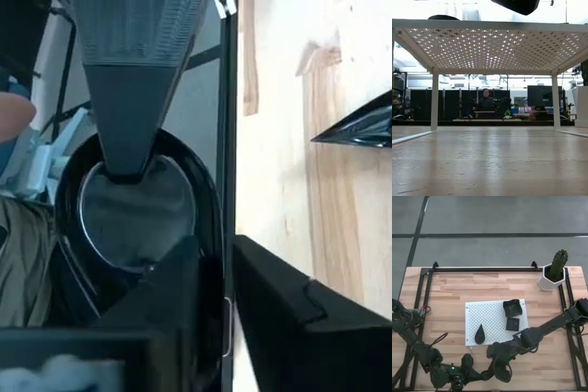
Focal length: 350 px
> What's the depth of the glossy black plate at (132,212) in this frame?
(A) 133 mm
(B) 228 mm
A
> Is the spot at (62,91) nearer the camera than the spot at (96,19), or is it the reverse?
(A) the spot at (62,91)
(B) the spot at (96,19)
B
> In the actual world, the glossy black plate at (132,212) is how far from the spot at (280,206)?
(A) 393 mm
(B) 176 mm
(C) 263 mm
B
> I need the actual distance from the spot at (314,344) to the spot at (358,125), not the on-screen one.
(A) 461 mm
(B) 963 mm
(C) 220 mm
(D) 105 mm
C
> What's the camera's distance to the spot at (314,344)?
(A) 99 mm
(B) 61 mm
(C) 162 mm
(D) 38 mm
B
